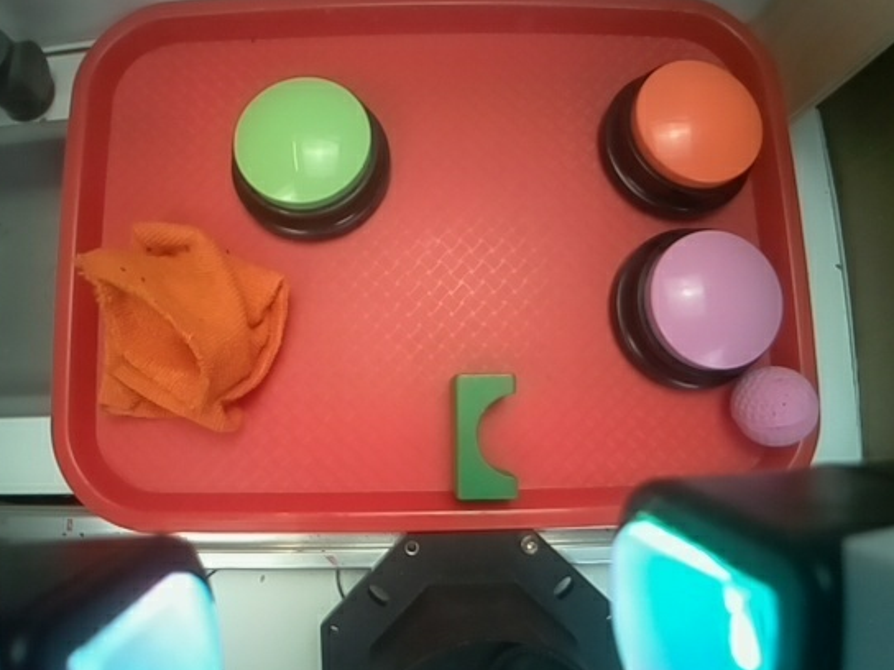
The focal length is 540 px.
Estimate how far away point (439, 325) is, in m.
0.301
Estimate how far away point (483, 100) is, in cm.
31.4
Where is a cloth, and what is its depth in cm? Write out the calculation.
Pixel: (186, 325)
Endpoints: (99, 312), (281, 342)
Size in the image = sqrt((281 - 99)**2 + (342 - 312)**2) = 184 px
True size ~ 10.0 cm
Distance = focal length * true size / size in the image = 540 * 10.0 / 184 = 29.3 cm
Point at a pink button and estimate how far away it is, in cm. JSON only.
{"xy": [714, 299], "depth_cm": 26.2}
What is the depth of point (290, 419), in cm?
29.8
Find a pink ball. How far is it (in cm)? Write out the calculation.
Pixel: (773, 406)
Endpoints: (774, 367), (774, 447)
Size in the image = 447 - 367 = 80 px
True size ~ 4.2 cm
Distance = focal length * true size / size in the image = 540 * 4.2 / 80 = 28.4 cm
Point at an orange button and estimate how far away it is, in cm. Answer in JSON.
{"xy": [697, 120], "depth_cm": 27.7}
